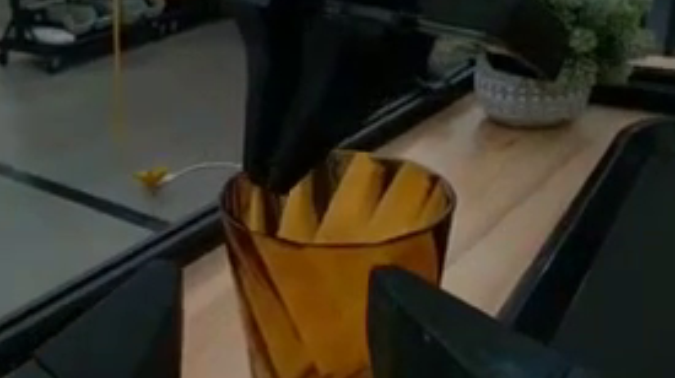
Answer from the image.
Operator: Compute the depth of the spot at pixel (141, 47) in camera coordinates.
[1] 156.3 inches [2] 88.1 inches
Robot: [1]
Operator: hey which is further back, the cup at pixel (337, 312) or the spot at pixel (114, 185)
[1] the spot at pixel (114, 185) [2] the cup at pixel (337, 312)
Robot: [1]
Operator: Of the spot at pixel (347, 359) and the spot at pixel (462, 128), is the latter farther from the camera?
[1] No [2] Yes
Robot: [2]
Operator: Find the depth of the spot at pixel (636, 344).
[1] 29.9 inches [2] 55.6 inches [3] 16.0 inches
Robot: [3]
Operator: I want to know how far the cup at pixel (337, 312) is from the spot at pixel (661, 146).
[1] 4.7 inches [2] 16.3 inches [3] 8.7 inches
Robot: [2]
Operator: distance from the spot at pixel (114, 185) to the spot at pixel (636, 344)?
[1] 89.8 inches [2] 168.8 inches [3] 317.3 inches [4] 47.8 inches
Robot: [1]
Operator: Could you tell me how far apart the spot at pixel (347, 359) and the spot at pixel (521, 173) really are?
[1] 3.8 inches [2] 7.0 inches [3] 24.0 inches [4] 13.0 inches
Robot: [4]
